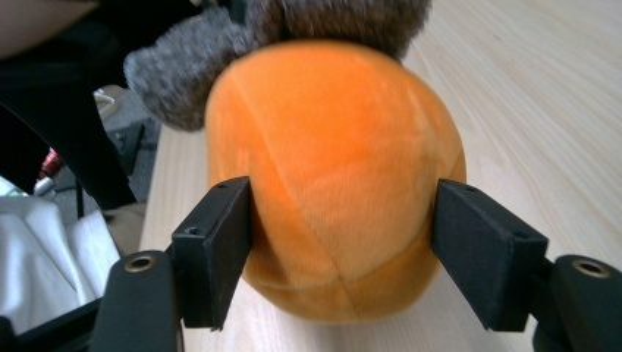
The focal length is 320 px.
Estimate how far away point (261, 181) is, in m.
0.09
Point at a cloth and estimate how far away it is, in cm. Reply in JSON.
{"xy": [59, 258], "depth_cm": 28.5}
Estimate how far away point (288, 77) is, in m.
0.12
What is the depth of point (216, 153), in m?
0.11
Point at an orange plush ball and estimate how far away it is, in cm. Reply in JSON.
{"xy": [329, 125], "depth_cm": 9.1}
